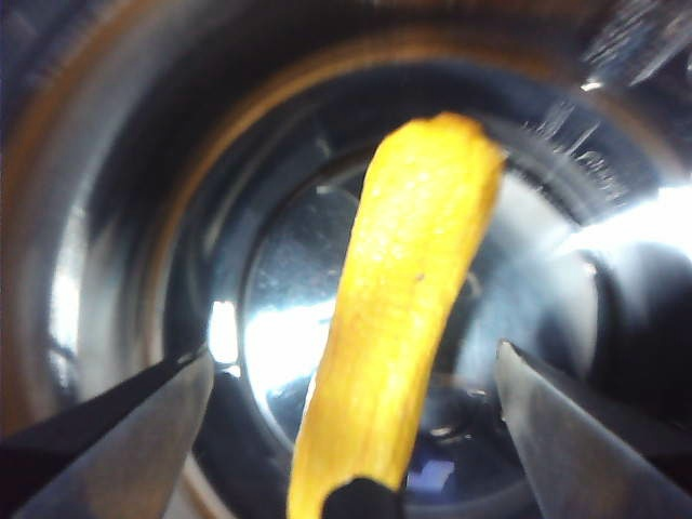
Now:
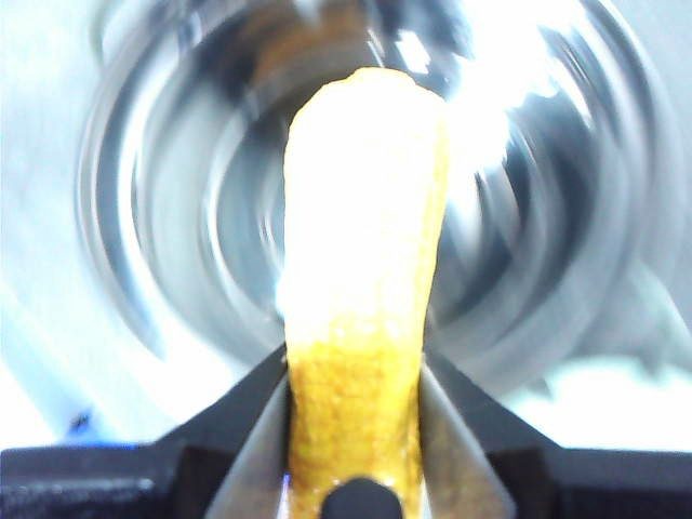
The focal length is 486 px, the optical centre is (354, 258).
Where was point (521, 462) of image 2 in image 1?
on the gripper
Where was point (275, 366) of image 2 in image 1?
on the gripper
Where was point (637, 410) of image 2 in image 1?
out of view
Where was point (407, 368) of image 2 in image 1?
moved
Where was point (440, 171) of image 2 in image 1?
moved
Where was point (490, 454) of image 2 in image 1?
on the gripper
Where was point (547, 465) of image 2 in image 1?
on the gripper
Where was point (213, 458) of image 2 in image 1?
on the gripper
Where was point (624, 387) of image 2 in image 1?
out of view
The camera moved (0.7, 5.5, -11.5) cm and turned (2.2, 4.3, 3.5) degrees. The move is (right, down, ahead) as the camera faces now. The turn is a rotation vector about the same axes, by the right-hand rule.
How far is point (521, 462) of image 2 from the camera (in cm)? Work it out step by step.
Match in image 1: it moves with the camera, so can't triangulate
Depth by eye ≈ 7.5 cm
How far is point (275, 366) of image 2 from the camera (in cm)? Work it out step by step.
Match in image 1: it moves with the camera, so can't triangulate
Depth by eye ≈ 11.5 cm
